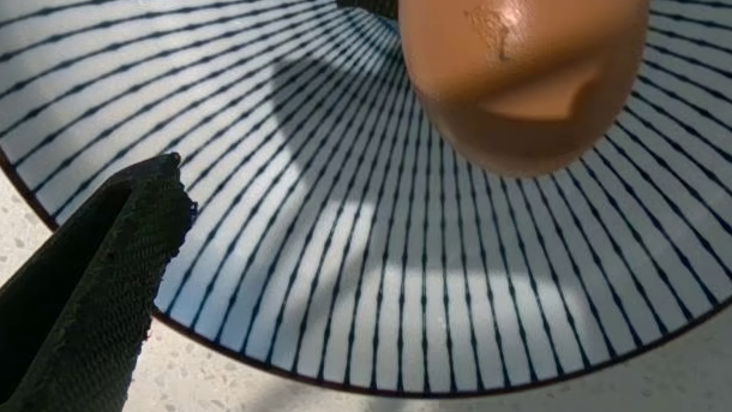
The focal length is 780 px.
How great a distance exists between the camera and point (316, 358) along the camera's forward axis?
7.00 inches

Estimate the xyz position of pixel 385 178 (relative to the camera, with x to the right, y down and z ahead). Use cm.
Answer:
(0.5, -0.6, 17.8)

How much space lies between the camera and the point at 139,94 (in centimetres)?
16.7

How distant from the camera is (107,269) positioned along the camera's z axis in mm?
102

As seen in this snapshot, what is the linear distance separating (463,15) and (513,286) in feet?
0.248

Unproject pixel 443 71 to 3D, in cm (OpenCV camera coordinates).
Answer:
(1.4, -2.4, 13.8)

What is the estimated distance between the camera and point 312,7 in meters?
0.162

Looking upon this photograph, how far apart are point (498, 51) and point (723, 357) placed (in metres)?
0.129

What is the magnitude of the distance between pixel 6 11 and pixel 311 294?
0.086 m

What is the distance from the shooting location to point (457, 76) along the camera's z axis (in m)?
0.137

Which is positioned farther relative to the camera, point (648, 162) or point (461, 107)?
point (648, 162)

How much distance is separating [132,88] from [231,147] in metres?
0.024

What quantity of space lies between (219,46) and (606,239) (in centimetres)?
9.7

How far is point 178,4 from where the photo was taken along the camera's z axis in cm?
16.1

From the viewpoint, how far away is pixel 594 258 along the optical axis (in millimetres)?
179

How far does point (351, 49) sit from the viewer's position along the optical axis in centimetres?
16.6

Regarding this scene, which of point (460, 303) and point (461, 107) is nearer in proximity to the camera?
point (461, 107)

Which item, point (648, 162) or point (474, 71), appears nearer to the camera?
point (474, 71)

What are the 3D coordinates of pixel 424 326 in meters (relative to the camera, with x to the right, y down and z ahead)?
(0.014, 0.029, 0.185)

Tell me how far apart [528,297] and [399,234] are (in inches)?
1.36

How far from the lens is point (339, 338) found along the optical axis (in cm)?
18.2
